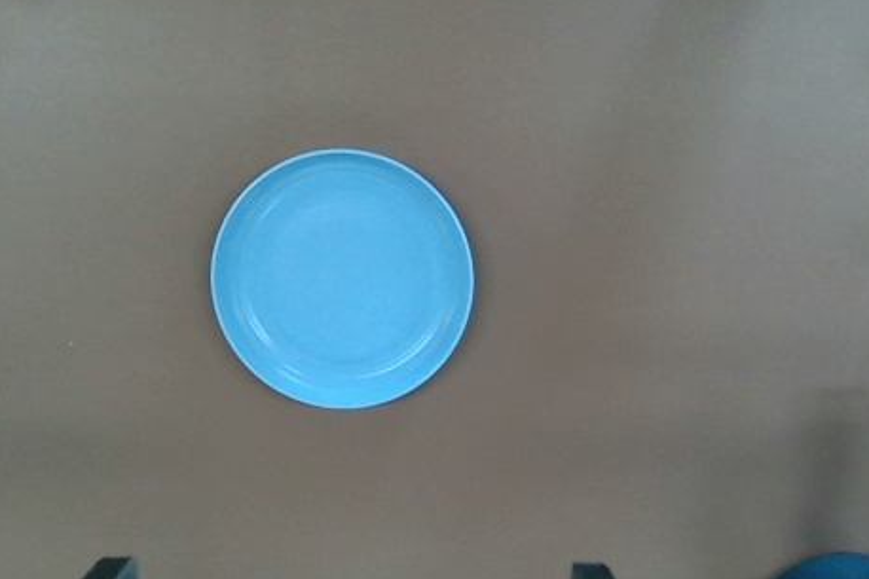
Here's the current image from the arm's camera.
The span of the blue plate from edge to edge is 7.9 inches.
The camera is separated from the blue plate by 22.3 inches.
